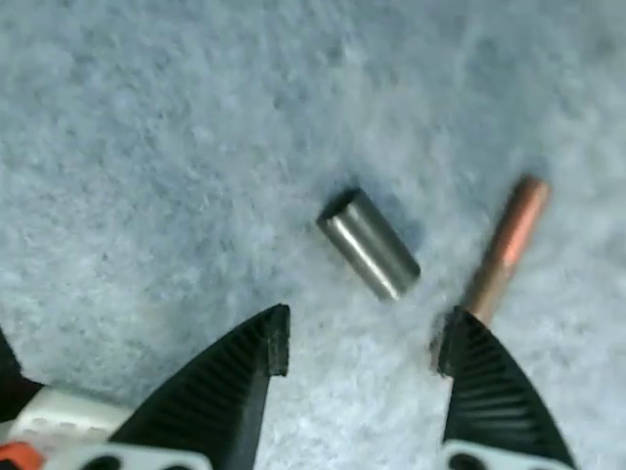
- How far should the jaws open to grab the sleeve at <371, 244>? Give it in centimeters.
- Best guess: 1.7 cm.
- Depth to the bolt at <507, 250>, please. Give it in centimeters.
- The bolt at <507, 250> sits about 14.0 cm away.
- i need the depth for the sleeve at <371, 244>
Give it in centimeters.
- It's roughly 13.4 cm from the lens.
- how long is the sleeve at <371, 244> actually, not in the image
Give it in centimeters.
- It's 3.8 cm long.
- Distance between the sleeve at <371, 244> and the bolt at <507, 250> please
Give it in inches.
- ~1.7 in
